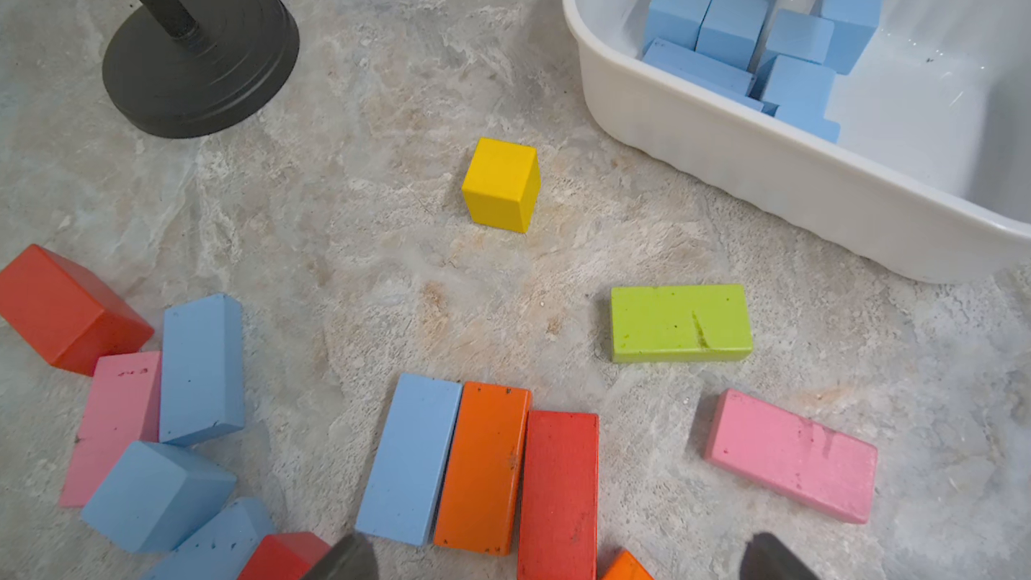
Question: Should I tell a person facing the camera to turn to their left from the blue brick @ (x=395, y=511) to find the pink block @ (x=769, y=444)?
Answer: Yes

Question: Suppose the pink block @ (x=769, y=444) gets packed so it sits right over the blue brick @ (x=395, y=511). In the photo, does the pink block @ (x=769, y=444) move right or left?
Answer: Left

